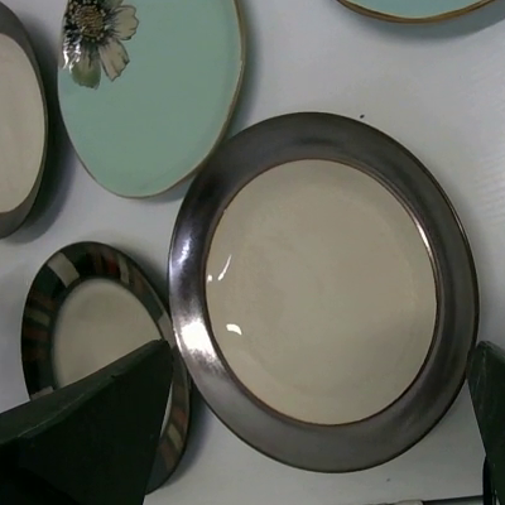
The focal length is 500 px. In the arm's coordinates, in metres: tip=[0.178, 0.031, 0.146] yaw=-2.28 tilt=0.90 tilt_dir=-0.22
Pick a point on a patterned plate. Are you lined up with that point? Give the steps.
Patterned plate: at (81, 263)
Where the gripper would land if lowered vertically: (454, 296)
Gap right in the image ≈ -0.322 m
Gap up in the image ≈ 0.011 m
Image right, in the arm's axes = (cos(yaw), sin(yaw)) = (cos(-2.28), sin(-2.28)) = (-0.651, -0.759)
Image up, in the arm's axes = (-sin(yaw), cos(yaw)) = (0.759, -0.651)
Move = gap right × image right + gap up × image up = -0.322 × (-0.651, -0.759) + 0.011 × (0.759, -0.651) = (0.218, 0.237) m
Goal = tip + move = (0.178, 0.031) + (0.218, 0.237) = (0.396, 0.268) m
Distance to move = √(0.218² + 0.237²) = 0.322 m
Lined up (within 0.02 m)? 0.322 ≥ 0.02, so no
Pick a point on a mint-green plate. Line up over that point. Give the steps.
Mint-green plate: at (154, 39)
Where the gripper would land if lowered vertically: (454, 296)
Gap right in the image ≈ -0.234 m
Gap up in the image ≈ 0.184 m
Image right, in the arm's axes = (cos(yaw), sin(yaw)) = (cos(-2.28), sin(-2.28)) = (-0.651, -0.759)
Image up, in the arm's axes = (-sin(yaw), cos(yaw)) = (0.759, -0.651)
Move = gap right × image right + gap up × image up = -0.234 × (-0.651, -0.759) + 0.184 × (0.759, -0.651) = (0.292, 0.058) m
Goal = tip + move = (0.178, 0.031) + (0.292, 0.058) = (0.470, 0.089) m
Distance to move = √(0.292² + 0.058²) = 0.298 m
Lined up before the move (within 0.02 m)? 0.298 ≥ 0.02, so no
